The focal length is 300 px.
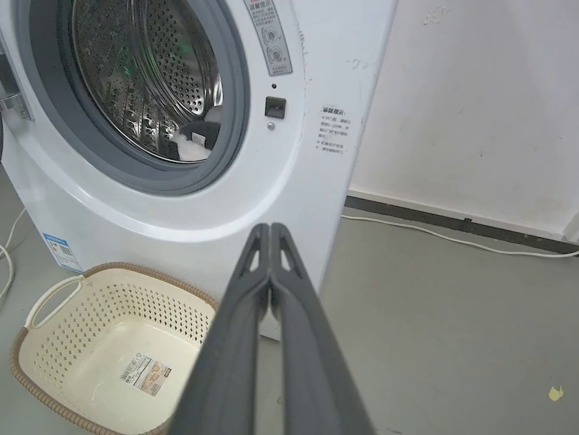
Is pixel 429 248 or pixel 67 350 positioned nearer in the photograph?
pixel 67 350

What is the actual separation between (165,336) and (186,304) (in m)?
0.111

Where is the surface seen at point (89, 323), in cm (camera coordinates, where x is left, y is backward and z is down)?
(39.3, -53.6, 20.7)

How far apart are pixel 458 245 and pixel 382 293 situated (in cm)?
30.9

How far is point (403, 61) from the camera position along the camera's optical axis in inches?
29.06

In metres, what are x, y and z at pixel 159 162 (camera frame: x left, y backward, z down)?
(0.233, -0.521, -0.099)

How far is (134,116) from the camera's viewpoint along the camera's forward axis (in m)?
0.572

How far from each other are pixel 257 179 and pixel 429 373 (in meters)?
0.534

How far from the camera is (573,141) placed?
29.55 inches

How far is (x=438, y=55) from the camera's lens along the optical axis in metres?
0.716

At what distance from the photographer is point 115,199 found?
0.501 m

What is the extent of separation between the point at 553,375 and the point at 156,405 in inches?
31.53

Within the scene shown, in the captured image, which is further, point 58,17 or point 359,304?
point 359,304

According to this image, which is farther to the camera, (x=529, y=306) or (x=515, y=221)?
(x=515, y=221)

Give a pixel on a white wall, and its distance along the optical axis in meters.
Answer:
(511,91), 0.723 meters

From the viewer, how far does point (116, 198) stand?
0.499 meters

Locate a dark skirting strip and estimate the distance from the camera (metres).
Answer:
[481, 229], 0.903 metres

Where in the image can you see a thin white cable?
[420,229]

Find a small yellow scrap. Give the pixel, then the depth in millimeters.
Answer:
(556,394), 594 millimeters

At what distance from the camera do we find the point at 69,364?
19.65 inches

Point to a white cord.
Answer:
[11,272]

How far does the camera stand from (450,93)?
751mm
